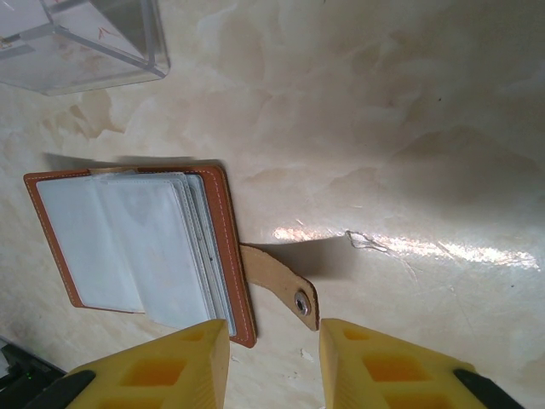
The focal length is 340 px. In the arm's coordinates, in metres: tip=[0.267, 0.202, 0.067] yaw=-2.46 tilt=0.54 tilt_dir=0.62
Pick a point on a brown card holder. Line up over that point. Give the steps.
Brown card holder: pixel (146, 243)
Where the gripper would land: (346, 244)
Error right in the image ≈ -0.108 m
Error up in the image ≈ -0.023 m
Image right, in the arm's axes = (cos(yaw), sin(yaw)) = (cos(-2.46), sin(-2.46)) = (-0.777, -0.630)
Image up, in the arm's axes = (-sin(yaw), cos(yaw)) = (0.630, -0.777)
Move = error right × image right + error up × image up = -0.108 × (-0.777, -0.630) + (-0.023) × (0.630, -0.777) = (0.069, 0.086) m
Goal = tip + move = (0.267, 0.202) + (0.069, 0.086) = (0.336, 0.288) m
Distance to move = √(0.069² + 0.086²) = 0.110 m
Lined up before moving (within 0.02 m)? 0.110 ≥ 0.02, so no
